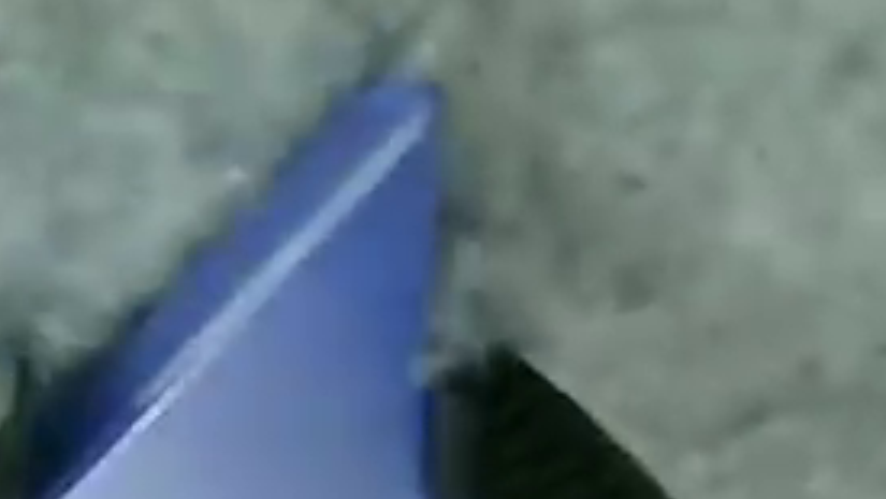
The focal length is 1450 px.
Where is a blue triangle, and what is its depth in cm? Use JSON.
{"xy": [240, 458], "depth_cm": 11.3}
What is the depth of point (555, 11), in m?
0.101
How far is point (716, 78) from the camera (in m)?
0.105
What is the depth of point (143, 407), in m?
0.109
